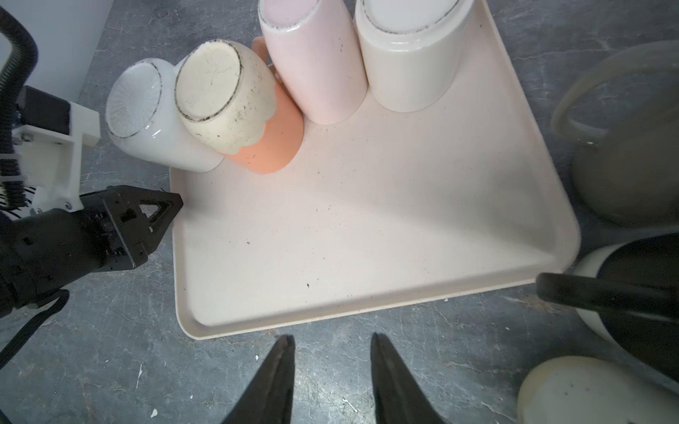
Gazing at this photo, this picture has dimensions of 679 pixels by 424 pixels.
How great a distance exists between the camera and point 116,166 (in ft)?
1.165

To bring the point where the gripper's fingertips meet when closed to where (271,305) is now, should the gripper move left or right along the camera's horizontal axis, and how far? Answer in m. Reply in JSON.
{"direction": "left", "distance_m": 0.062}

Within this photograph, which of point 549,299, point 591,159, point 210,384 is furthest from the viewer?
point 210,384

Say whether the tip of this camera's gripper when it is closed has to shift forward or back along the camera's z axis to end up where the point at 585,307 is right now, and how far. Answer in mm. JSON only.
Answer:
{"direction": "forward", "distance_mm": 21}

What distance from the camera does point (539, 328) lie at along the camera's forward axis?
18.2 centimetres

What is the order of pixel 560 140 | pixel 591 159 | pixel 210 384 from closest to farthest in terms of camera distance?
pixel 591 159 → pixel 560 140 → pixel 210 384

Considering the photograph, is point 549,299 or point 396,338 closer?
point 549,299

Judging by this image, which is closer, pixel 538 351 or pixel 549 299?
pixel 549 299

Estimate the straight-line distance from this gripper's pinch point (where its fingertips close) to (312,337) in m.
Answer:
0.153

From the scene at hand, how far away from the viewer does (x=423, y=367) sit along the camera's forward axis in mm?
201

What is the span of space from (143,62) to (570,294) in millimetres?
364

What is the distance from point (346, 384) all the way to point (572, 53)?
33.5cm

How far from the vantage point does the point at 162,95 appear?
0.213 m

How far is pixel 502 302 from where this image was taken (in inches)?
7.52

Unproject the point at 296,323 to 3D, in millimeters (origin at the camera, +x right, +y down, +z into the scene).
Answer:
(-34, 102, 231)

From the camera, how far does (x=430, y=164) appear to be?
0.222 meters

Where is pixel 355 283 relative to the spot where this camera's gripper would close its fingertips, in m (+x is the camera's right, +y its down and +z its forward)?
(0.024, 0.014, 0.132)

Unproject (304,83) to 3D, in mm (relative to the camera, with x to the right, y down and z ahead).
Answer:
(-23, -101, 201)

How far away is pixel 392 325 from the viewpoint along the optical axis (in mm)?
212

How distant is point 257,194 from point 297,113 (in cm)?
9.5

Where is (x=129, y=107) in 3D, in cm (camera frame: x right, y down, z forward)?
(-19.1, -9.1, 22.4)

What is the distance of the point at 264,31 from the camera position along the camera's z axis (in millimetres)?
176

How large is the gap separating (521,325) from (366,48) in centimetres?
23.6

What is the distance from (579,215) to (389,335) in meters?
0.176

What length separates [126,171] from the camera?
1.138 feet

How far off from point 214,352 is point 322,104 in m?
0.271

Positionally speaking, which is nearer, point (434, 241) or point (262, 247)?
point (434, 241)
